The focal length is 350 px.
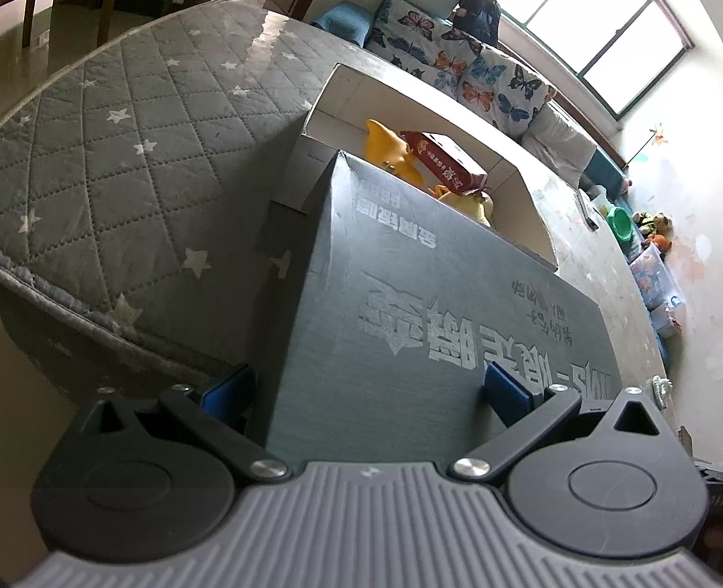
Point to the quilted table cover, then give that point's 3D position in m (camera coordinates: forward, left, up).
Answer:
(130, 178), at (0.215, 0.178, 0.087)

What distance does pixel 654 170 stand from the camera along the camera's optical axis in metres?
2.008

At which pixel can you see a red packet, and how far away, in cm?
[441, 162], 30.9 cm

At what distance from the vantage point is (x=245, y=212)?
254 millimetres

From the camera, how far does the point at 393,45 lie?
1503 mm

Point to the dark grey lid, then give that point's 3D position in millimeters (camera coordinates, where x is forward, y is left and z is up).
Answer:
(438, 318), at (148, -33, -11)

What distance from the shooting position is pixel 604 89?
225.7cm

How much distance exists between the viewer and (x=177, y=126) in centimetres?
26.2

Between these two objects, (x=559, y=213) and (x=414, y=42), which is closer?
(x=559, y=213)

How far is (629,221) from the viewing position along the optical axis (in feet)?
6.517

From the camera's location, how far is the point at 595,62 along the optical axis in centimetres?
206.8

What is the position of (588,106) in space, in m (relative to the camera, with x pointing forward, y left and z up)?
(2.327, -2.056, 1.696)

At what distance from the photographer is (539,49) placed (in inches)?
80.18

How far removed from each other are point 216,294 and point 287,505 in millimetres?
184

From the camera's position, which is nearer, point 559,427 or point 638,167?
point 559,427

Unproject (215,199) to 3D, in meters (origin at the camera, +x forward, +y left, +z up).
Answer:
(0.246, 0.113, 0.072)

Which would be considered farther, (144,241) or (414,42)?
(414,42)

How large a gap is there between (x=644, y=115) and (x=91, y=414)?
3809mm

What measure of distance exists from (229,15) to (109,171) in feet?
1.583

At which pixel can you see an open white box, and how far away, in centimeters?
[345,92], 35.7 centimeters

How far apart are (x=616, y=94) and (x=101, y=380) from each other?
3859mm
